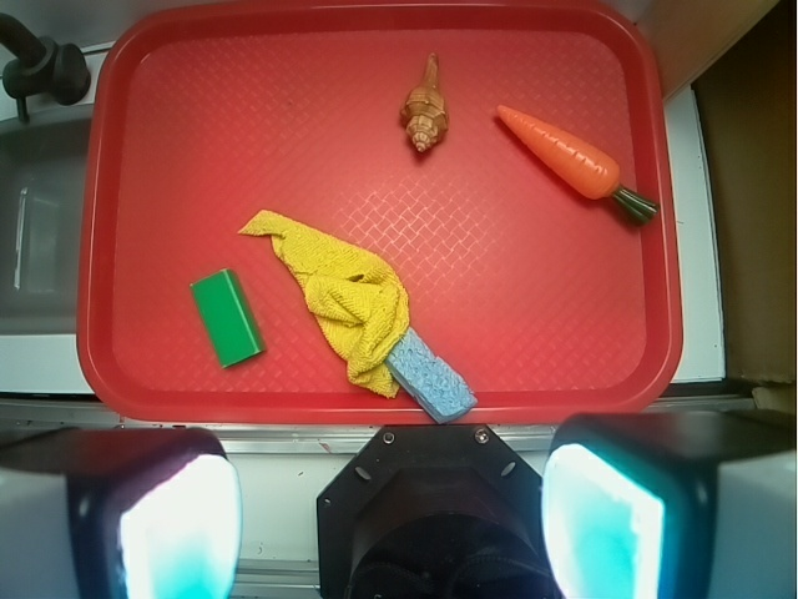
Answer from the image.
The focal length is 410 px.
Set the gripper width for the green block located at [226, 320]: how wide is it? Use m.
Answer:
roughly 0.032m
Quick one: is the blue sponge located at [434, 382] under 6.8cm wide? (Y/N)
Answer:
Y
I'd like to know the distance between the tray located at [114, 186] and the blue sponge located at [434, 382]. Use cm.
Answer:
roughly 26.5cm
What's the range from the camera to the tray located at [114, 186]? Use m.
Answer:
roughly 0.287m
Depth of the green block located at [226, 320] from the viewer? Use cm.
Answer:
roughly 27.1cm
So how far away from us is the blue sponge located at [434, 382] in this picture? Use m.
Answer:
roughly 0.254m
